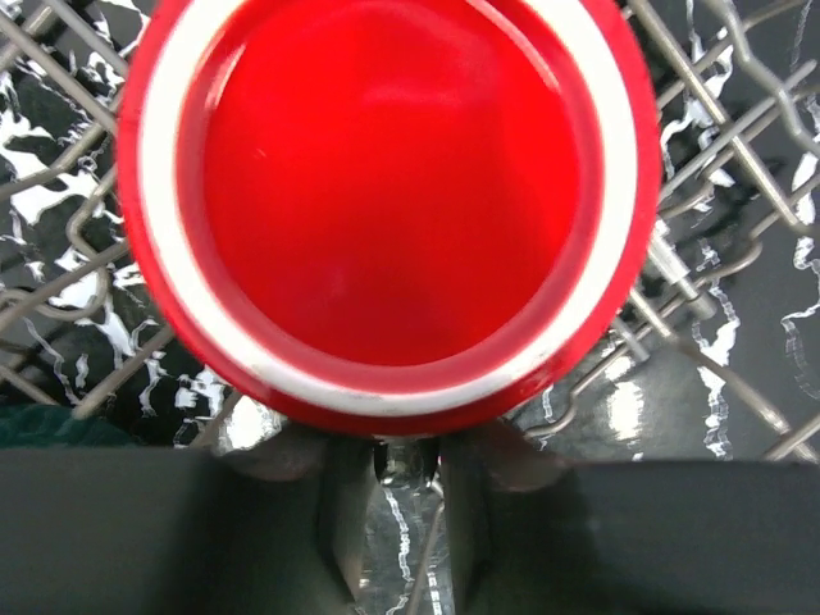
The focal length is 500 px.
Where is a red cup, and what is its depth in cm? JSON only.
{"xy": [388, 199], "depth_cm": 8.0}
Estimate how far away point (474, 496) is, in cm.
7.8
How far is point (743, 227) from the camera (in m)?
0.180
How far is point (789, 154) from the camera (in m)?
0.175
